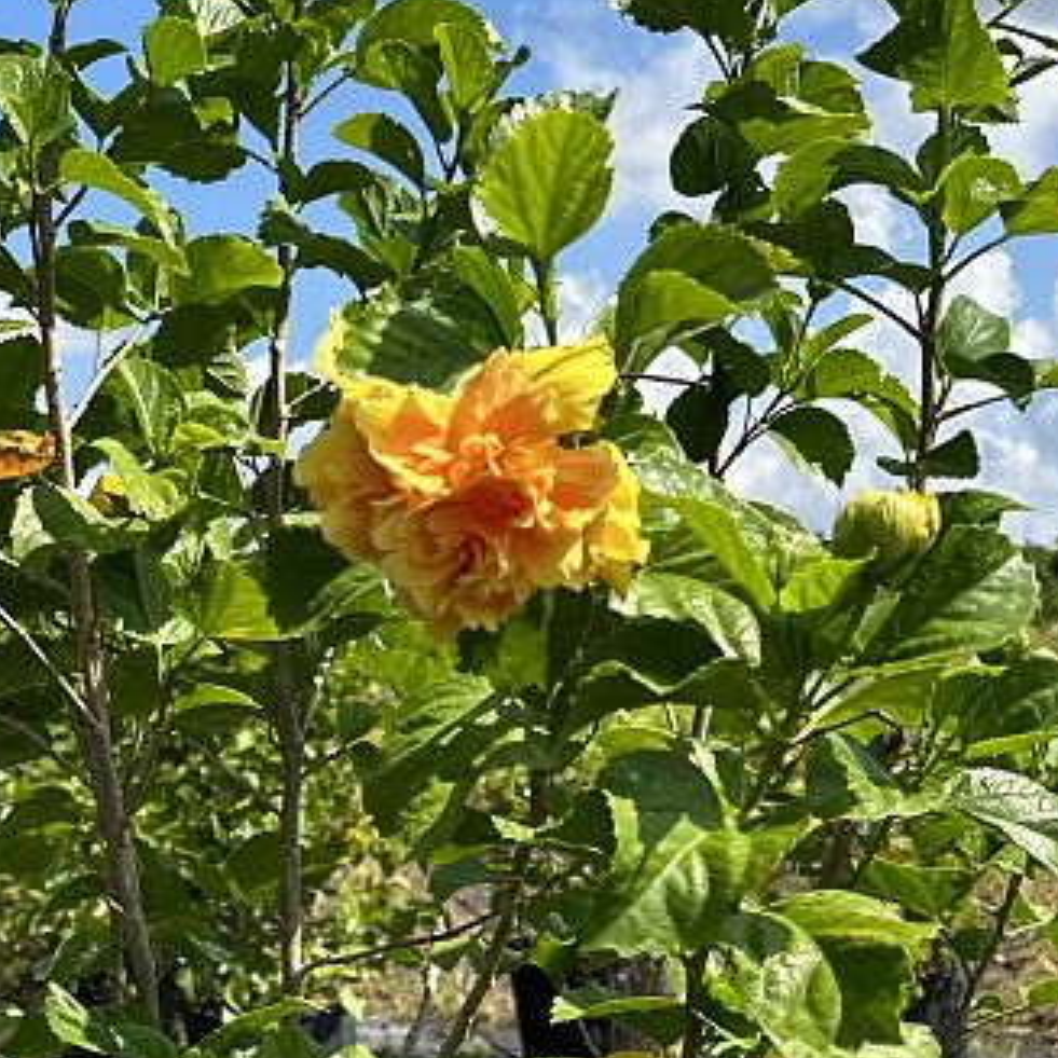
What would you say the width of the yellow hibiscus flower near (480, 486) is in cm? Number only.
11.5
